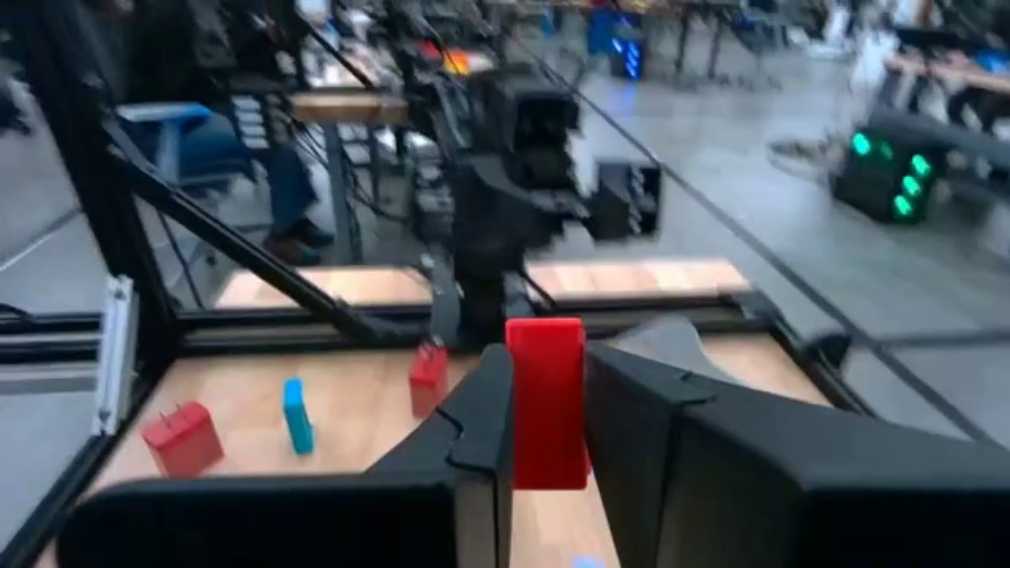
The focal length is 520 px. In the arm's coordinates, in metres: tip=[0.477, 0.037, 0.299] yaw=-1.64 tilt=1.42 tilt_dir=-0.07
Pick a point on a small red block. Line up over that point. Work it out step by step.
Small red block: pixel (430, 369)
Where the gripper would land: (552, 369)
Offset right in the picture ≈ -0.079 m
Offset up in the picture ≈ 0.303 m
Picture right, in the arm's axes = (cos(yaw), sin(yaw)) = (cos(-1.64), sin(-1.64)) = (-0.069, -0.998)
Picture up, in the arm's axes = (-sin(yaw), cos(yaw)) = (0.998, -0.069)
Move = offset right × picture right + offset up × picture up = -0.079 × (-0.069, -0.998) + 0.303 × (0.998, -0.069) = (0.308, 0.058) m
Target = tip + move = (0.477, 0.037) + (0.308, 0.058) = (0.785, 0.095) m
Length of the move = √(0.308² + 0.058²) = 0.313 m
Lined up already (within 0.02 m)? 0.313 ≥ 0.02, so no
